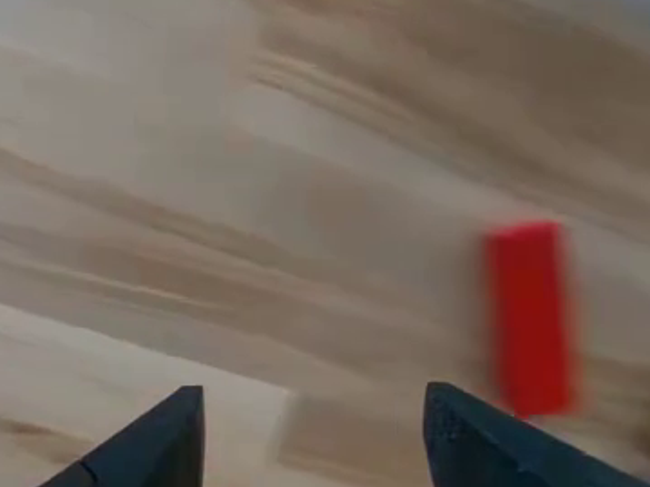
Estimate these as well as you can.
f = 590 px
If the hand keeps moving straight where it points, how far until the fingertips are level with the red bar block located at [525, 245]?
approx. 4.9 inches

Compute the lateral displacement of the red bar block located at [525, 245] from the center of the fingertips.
3.5 inches right

